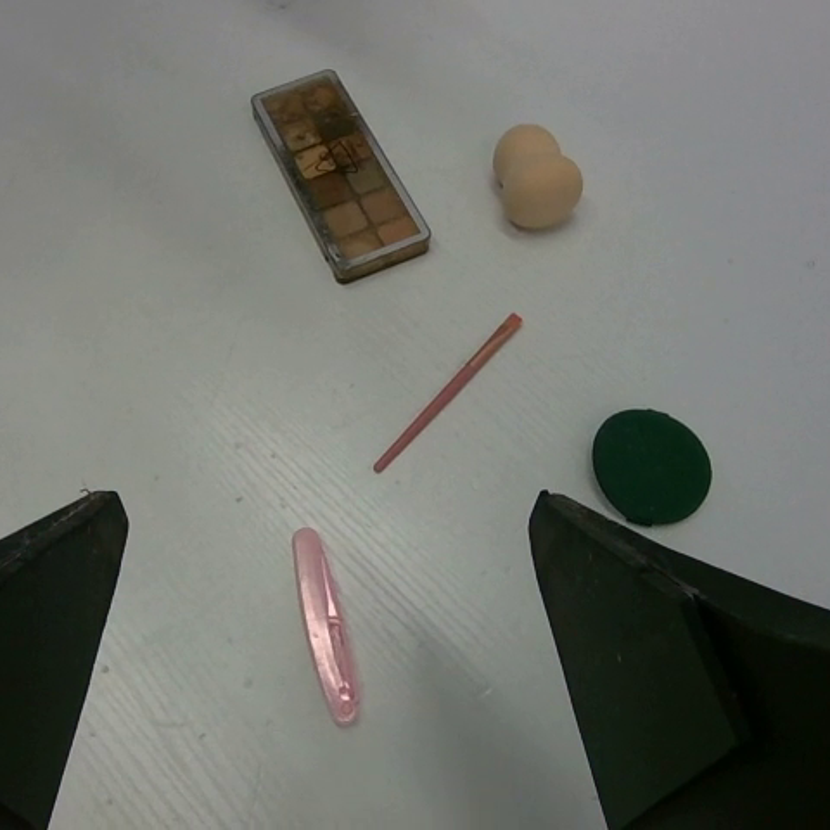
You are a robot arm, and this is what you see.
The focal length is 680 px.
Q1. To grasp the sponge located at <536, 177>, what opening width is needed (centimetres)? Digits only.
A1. 4.2

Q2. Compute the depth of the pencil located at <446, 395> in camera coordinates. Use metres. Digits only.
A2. 0.314

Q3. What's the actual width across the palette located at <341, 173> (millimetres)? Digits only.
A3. 54

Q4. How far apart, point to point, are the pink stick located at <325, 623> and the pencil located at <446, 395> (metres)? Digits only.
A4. 0.115

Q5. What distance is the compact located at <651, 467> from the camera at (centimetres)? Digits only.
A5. 29.2

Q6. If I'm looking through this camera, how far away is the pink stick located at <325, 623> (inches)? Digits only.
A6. 11.0

